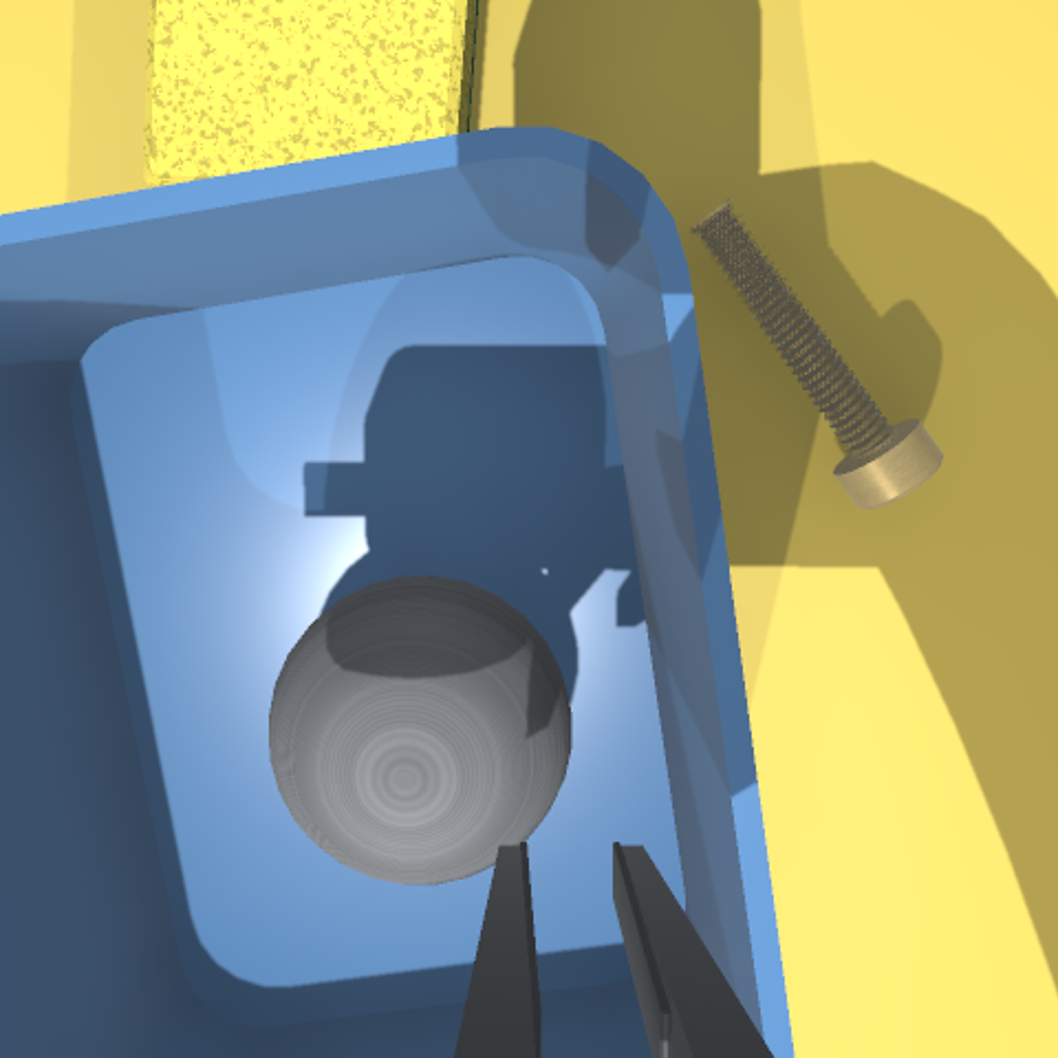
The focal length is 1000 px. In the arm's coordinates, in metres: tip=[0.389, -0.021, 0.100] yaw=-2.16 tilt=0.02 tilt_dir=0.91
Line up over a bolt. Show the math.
Bolt: pixel (871, 441)
Spot straight below the gripper: (554, 749)
Error right in the image ≈ 0.064 m
Error up in the image ≈ 0.052 m
Image right, in the arm's axes = (cos(yaw), sin(yaw)) = (cos(-2.16), sin(-2.16)) = (-0.556, -0.831)
Image up, in the arm's axes = (-sin(yaw), cos(yaw)) = (0.831, -0.556)
Move = error right * image right + error up * image up = 0.064 * (-0.556, -0.831) + 0.052 * (0.831, -0.556) = (0.008, -0.082) m
Goal = tip + move = (0.389, -0.021) + (0.008, -0.082) = (0.397, -0.103) m
Distance to move = sqrt(0.008^2 + (-0.082)^2) = 0.082 m
Lined up before moving (within 0.02 m)? 0.082 >= 0.02, so no
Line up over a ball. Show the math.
Ball: pixel (419, 730)
Spot straight below the gripper: (554, 749)
Error right in the image ≈ -0.022 m
Error up in the image ≈ 0.008 m
Image right, in the arm's axes = (cos(yaw), sin(yaw)) = (cos(-2.16), sin(-2.16)) = (-0.556, -0.831)
Image up, in the arm's axes = (-sin(yaw), cos(yaw)) = (0.831, -0.556)
Move = error right * image right + error up * image up = -0.022 * (-0.556, -0.831) + 0.008 * (0.831, -0.556) = (0.019, 0.014) m
Goal = tip + move = (0.389, -0.021) + (0.019, 0.014) = (0.408, -0.007) m
Distance to move = sqrt(0.019^2 + 0.014^2) = 0.024 m
Lined up before moving (within 0.02 m)? 0.024 >= 0.02, so no
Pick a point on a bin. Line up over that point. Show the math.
Bin: pixel (184, 516)
Spot straight below the gripper: (554, 749)
Error right in the image ≈ -0.078 m
Error up in the image ≈ 0.037 m
Image right, in the arm's axes = (cos(yaw), sin(yaw)) = (cos(-2.16), sin(-2.16)) = (-0.556, -0.831)
Image up, in the arm's axes = (-sin(yaw), cos(yaw)) = (0.831, -0.556)
Move = error right * image right + error up * image up = -0.078 * (-0.556, -0.831) + 0.037 * (0.831, -0.556) = (0.074, 0.044) m
Goal = tip + move = (0.389, -0.021) + (0.074, 0.044) = (0.463, 0.023) m
Distance to move = sqrt(0.074^2 + 0.044^2) = 0.086 m
Lined up before moving (within 0.02 m)? 0.086 >= 0.02, so no
